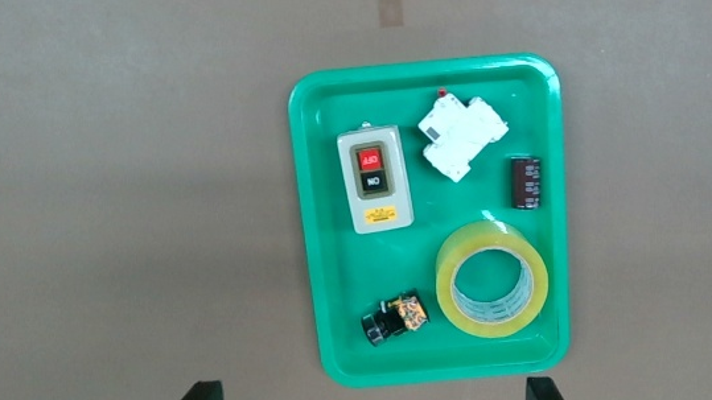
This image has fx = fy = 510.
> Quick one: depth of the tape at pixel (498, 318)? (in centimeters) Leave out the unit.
51.8
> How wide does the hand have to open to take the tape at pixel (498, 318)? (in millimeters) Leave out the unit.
109
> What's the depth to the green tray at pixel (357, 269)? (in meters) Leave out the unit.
0.550
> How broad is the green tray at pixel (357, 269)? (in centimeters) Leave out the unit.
26.1
